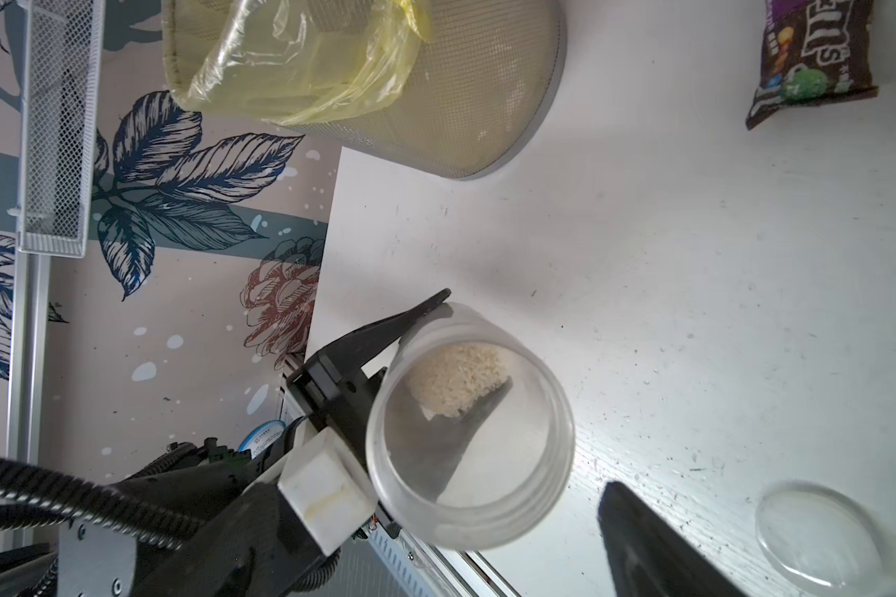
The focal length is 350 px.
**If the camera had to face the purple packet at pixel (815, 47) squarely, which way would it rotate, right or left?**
Right

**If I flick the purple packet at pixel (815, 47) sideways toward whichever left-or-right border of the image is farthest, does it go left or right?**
Left

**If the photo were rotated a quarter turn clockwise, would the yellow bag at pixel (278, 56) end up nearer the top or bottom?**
Top

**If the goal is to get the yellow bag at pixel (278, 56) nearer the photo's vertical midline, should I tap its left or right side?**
Left

